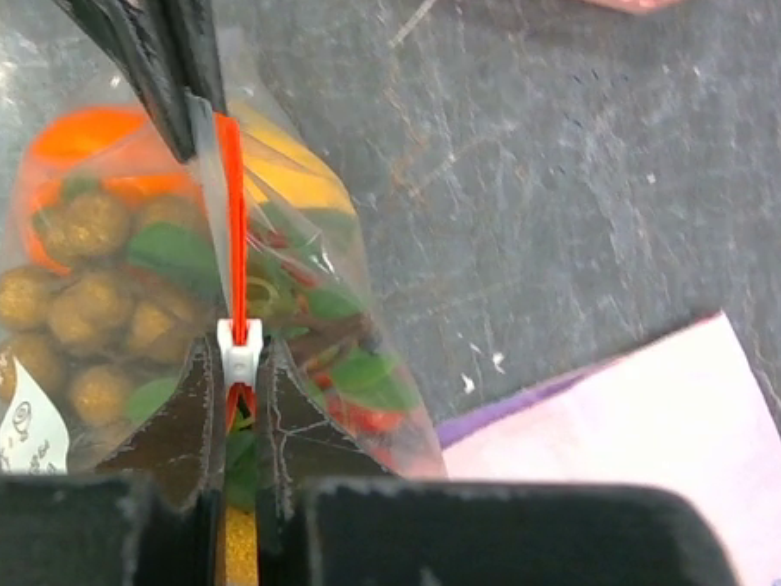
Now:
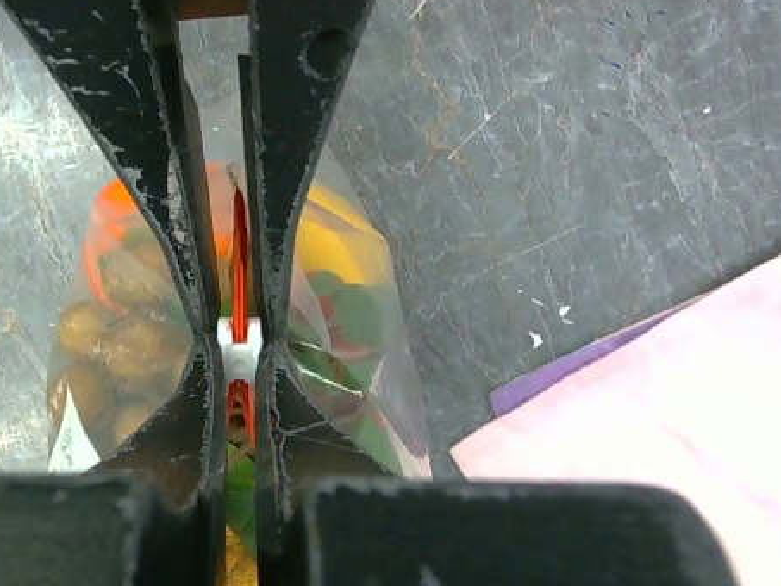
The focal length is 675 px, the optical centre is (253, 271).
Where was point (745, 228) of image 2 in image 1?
[668, 296]
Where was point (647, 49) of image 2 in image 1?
[607, 111]
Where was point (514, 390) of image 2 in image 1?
[443, 432]
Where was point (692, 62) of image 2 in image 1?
[645, 131]
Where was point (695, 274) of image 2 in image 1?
[619, 335]
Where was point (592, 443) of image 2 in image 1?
hidden
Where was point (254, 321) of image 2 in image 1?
moved
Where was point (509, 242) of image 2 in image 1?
[456, 286]
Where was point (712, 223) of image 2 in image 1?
[641, 288]
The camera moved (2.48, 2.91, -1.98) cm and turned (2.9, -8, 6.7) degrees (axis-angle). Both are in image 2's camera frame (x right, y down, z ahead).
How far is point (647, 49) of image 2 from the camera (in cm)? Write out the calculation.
Match in image 1: (607, 111)
Lens distortion: small
Corrected for the turn = (607, 111) rotated by (-2.9, 8, -6.7) degrees = (710, 86)
Disparity in x = 710 - 647 = 63 px
Pixels from centre = 710 - 253 = 457 px
Depth = (focal length × move right - pixels from centre × move ahead) / disparity = (675 × 2.48 - 457 × (-1.98)) / 63 = (1674 - (-904.86)) / 63 = 2578.86 / 63 = 40.9 cm
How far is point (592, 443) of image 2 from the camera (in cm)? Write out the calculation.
Match in image 1: hidden, so can't triangulate
Depth ≈ 39.8 cm
